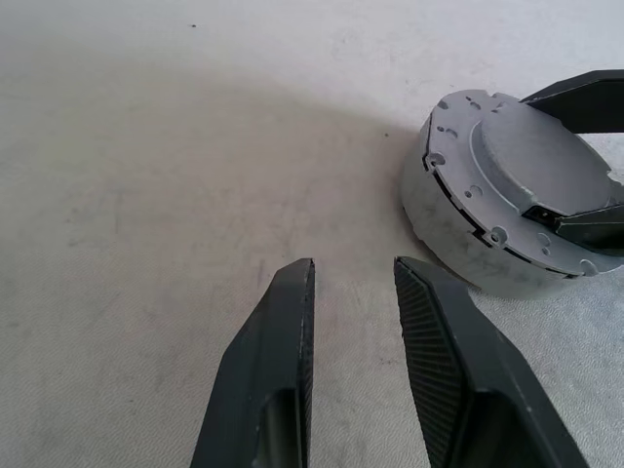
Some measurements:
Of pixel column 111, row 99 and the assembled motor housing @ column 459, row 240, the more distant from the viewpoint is pixel column 111, row 99.
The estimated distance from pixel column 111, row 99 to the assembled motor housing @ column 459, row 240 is 16.2 cm.
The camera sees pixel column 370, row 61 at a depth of 23.5 cm.
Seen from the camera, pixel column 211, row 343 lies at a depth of 12.4 cm.
